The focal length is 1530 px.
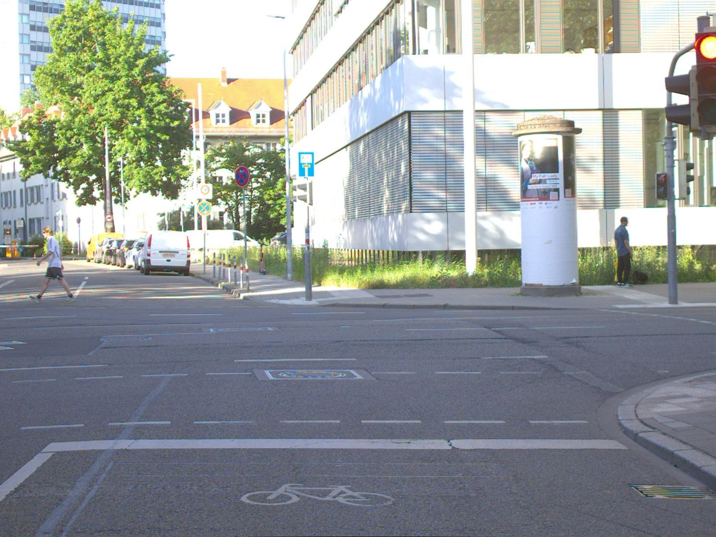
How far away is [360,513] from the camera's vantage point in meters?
8.70

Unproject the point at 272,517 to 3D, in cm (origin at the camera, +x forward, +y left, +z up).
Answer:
(860, 48, -138)

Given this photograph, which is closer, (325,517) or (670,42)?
(325,517)

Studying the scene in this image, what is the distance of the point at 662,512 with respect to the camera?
889cm

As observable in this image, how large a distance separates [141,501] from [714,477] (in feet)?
12.3

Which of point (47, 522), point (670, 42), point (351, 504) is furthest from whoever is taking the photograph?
point (670, 42)

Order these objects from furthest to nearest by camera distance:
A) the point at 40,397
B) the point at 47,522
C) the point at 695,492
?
the point at 40,397, the point at 695,492, the point at 47,522

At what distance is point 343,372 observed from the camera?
17.1m

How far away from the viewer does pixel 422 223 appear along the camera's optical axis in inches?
1846

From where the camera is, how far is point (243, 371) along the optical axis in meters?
17.2

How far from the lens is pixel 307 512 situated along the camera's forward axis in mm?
8701

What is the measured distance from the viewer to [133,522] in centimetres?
844

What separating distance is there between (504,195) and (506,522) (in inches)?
1539

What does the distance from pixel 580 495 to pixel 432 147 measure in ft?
125

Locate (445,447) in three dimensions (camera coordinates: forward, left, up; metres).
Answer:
(11.46, -0.65, -1.33)

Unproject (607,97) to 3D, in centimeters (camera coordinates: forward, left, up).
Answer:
(4746, -771, 525)

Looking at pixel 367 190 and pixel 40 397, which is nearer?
pixel 40 397

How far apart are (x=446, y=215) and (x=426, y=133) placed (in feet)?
8.43

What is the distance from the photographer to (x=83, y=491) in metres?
9.44

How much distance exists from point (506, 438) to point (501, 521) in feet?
11.5

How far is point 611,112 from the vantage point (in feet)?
156

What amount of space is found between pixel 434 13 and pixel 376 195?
31.4ft

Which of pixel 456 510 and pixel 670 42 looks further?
pixel 670 42
